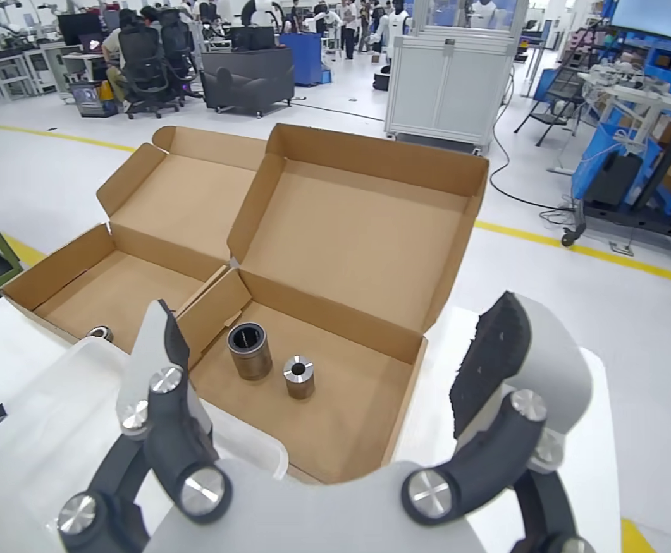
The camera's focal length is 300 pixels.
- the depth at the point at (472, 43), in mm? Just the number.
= 2193
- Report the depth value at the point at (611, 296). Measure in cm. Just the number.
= 138.7
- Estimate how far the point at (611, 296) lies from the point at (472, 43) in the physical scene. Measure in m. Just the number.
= 2.028
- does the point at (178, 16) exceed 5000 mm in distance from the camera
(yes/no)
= No
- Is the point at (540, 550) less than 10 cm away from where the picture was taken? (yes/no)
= Yes
